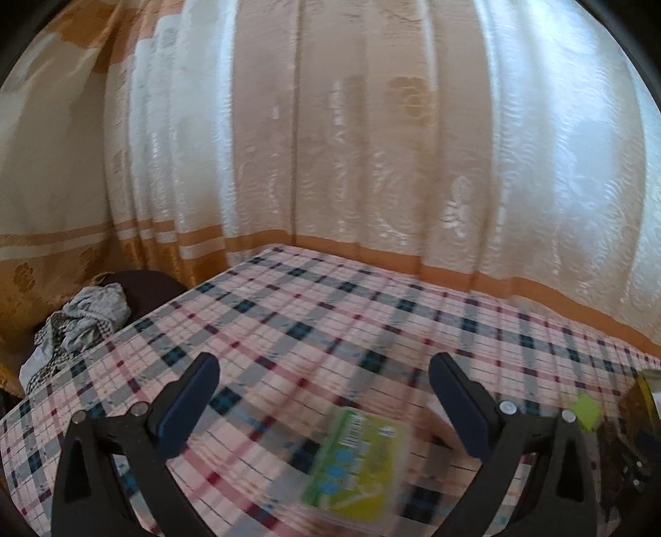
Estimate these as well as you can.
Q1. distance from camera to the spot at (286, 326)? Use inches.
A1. 10.5 in.

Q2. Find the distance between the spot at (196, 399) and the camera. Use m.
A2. 0.078 m.

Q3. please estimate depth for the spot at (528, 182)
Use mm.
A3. 216 mm.

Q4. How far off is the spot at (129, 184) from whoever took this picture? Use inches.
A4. 25.0 in.

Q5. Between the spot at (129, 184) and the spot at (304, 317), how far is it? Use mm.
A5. 828 mm.

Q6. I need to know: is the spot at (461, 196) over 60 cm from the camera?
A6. No.

